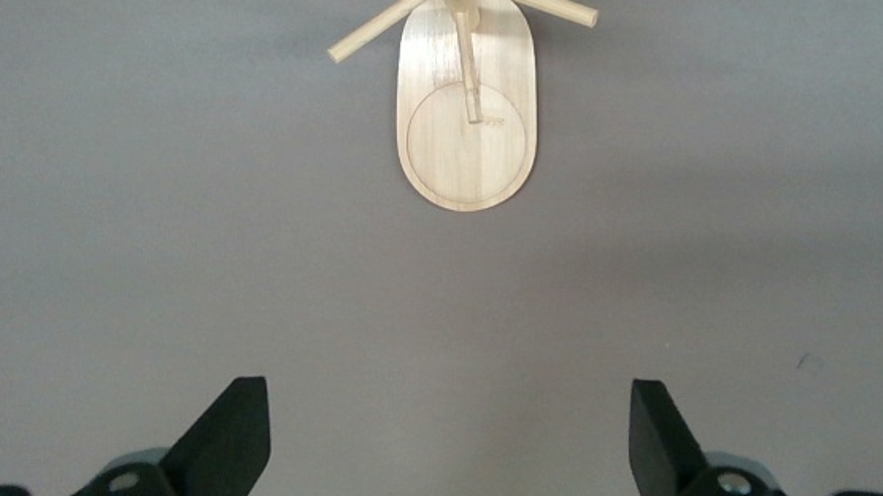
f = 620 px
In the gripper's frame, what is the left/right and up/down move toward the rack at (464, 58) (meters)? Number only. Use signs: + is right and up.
[-0.008, 0.131]

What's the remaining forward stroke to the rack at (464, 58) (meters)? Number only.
0.325

